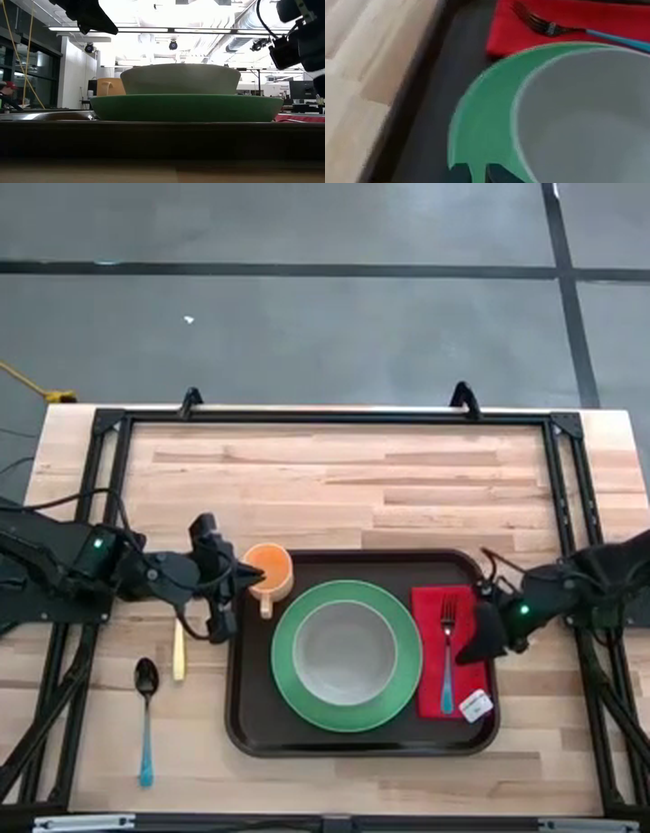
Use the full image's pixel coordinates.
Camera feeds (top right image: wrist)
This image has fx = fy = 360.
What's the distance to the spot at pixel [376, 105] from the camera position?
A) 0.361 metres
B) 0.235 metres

A) 0.361 metres

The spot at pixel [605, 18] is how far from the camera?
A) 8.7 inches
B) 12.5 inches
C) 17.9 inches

C) 17.9 inches

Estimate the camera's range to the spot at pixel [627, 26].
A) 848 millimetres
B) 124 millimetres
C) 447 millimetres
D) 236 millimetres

C) 447 millimetres

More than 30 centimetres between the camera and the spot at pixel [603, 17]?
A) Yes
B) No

A) Yes

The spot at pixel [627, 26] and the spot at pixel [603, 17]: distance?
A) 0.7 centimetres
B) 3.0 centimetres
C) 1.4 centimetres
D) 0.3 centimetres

B) 3.0 centimetres

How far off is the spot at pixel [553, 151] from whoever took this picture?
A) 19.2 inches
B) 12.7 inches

B) 12.7 inches

